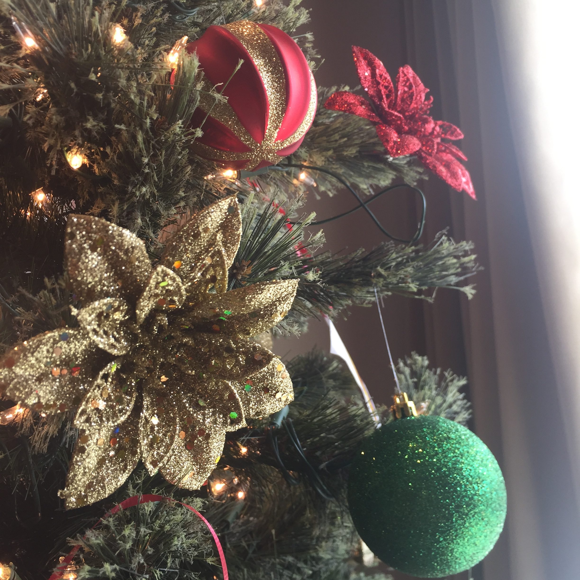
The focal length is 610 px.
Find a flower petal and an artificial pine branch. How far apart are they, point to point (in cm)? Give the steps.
Flower petal: at (201, 430), depth ≈ 23.7 cm
Artificial pine branch: at (385, 275), depth ≈ 32.1 cm
Difference in the image plane ≈ 10.5 cm
Depth difference = 32.1 - 23.7 = 8.4 cm
Distance = √(difference in the image plane² + depth difference²) = √(10.5² + 8.4²) = 13.4 cm
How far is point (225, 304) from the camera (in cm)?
23.4
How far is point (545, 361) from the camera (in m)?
0.449
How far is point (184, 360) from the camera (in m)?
0.236
